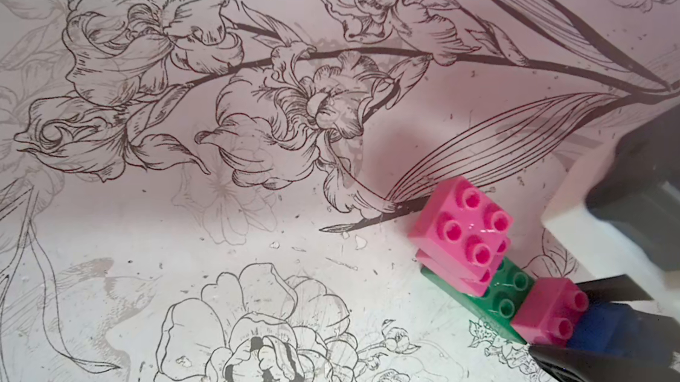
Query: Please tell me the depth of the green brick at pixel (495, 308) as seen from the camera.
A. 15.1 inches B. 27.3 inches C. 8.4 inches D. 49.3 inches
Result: C
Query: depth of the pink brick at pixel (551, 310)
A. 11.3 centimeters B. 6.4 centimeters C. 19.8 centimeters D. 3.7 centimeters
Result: C
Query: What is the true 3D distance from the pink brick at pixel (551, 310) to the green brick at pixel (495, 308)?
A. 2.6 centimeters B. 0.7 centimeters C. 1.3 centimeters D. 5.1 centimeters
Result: A
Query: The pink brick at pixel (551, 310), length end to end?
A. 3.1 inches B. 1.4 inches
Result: B
